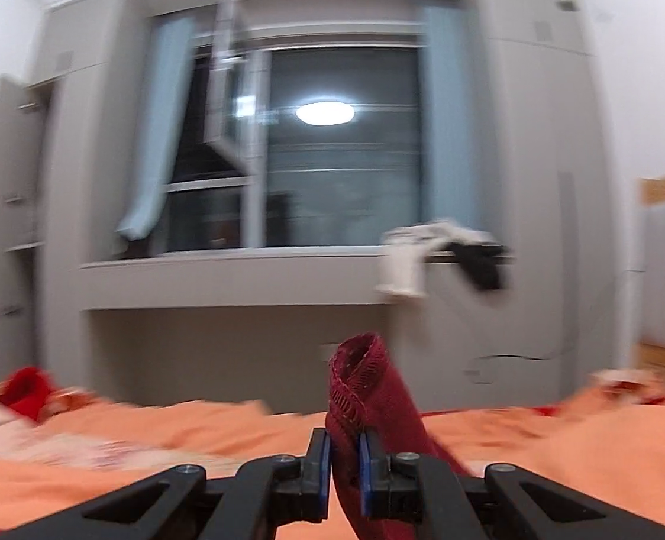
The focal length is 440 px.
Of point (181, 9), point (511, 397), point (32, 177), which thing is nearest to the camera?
point (511, 397)

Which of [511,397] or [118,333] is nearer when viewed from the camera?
[511,397]

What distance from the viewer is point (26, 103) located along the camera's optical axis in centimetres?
188.3

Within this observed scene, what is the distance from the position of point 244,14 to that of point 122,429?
2.542m

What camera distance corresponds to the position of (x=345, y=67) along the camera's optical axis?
264.7 centimetres

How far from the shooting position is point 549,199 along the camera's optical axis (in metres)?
1.686

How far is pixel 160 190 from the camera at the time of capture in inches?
83.64

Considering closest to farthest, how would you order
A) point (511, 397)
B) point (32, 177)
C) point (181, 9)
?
1. point (511, 397)
2. point (32, 177)
3. point (181, 9)

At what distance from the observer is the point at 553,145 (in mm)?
1705

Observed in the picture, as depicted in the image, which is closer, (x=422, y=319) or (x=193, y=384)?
(x=422, y=319)

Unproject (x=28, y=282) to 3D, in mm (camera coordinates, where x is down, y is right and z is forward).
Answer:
(7, -1641, 1960)

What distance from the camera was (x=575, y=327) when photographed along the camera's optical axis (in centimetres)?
162.5

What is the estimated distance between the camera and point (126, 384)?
203.5cm

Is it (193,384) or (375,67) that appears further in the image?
(375,67)

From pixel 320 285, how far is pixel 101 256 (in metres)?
1.083

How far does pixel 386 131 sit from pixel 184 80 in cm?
126.2

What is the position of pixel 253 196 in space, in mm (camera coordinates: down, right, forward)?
(-430, -454, 2489)

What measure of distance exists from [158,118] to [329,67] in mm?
1119

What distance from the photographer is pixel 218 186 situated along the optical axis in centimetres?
253.0

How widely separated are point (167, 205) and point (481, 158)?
68.57 inches

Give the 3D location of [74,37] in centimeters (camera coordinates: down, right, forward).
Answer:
(-135.4, -142.3, 188.5)

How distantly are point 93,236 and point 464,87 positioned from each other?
80.71 inches

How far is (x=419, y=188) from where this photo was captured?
103.27 inches
